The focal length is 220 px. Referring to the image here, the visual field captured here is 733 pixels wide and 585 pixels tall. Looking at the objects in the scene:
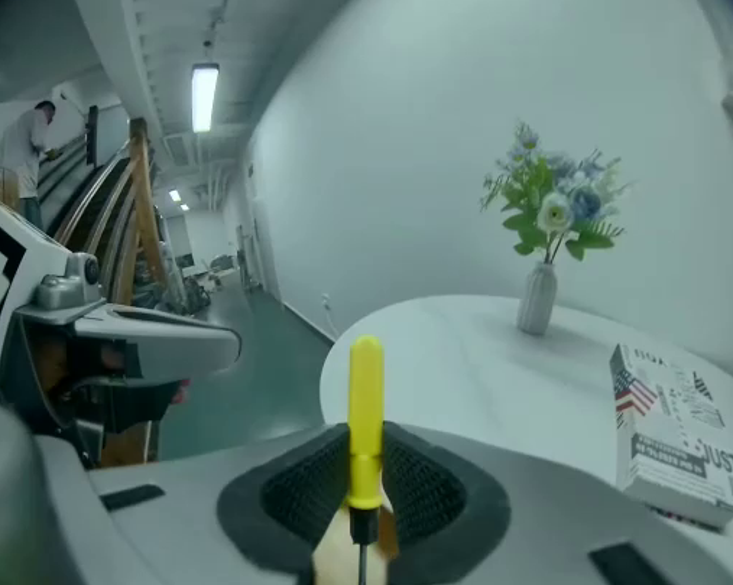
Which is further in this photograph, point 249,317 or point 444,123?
point 249,317

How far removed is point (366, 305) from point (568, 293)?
88.8cm

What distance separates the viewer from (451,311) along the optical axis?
45.5 cm

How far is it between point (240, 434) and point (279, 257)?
1725 mm

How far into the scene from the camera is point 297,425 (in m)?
0.989

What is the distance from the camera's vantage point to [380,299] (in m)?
1.047

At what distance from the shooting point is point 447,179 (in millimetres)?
644

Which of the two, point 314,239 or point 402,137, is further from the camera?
point 314,239

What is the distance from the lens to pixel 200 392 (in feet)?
3.878

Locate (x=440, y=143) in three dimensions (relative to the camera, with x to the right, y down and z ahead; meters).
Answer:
(0.233, -0.484, 0.625)

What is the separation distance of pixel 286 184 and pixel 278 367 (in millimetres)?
1439

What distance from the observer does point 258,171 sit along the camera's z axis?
225.4 centimetres

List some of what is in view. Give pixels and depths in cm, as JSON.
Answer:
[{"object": "yellow-handled screwdriver", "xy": [366, 422], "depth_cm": 9.6}]

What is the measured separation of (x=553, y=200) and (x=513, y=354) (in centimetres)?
22.5

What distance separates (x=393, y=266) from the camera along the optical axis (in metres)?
0.929

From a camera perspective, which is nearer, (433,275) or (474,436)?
(474,436)

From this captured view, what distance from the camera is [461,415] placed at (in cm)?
20.1

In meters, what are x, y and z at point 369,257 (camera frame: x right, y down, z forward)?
(0.014, -0.167, 1.049)
